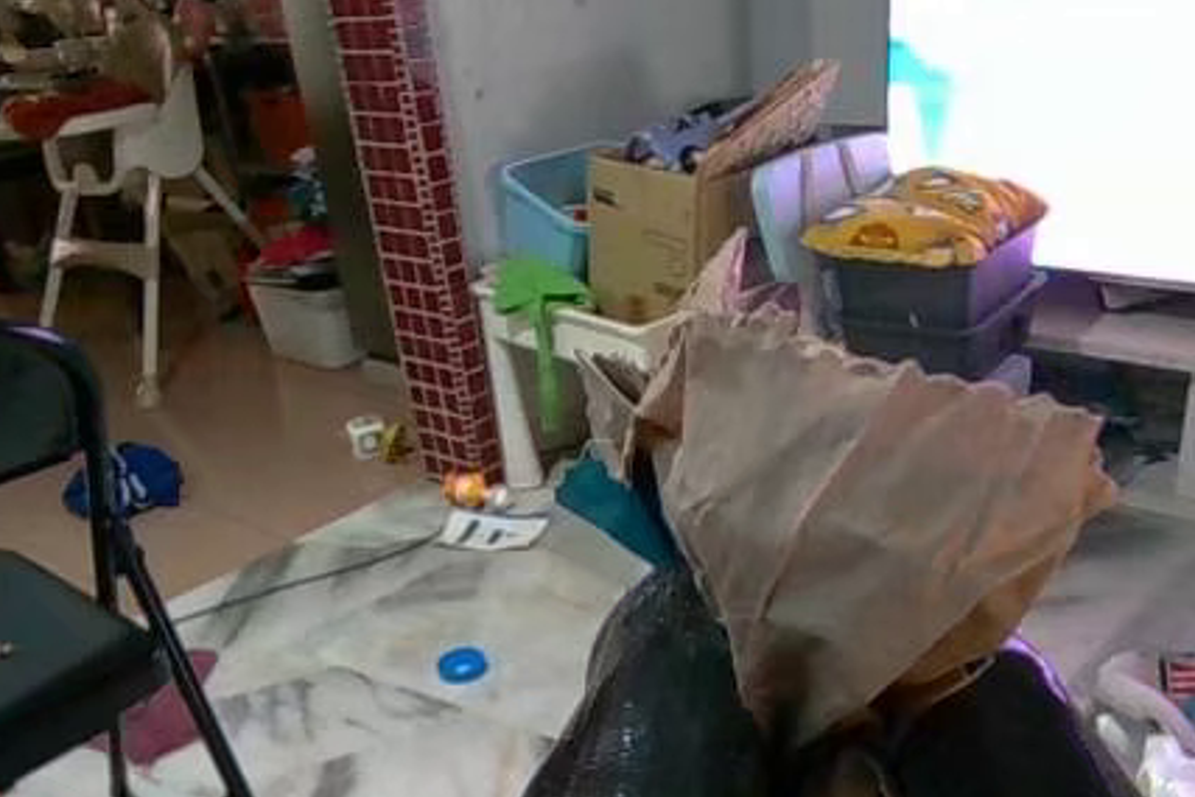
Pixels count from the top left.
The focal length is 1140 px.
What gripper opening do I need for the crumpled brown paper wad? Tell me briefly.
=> My estimate is 23 millimeters.
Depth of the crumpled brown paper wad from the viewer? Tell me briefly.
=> Approximately 68 millimeters.
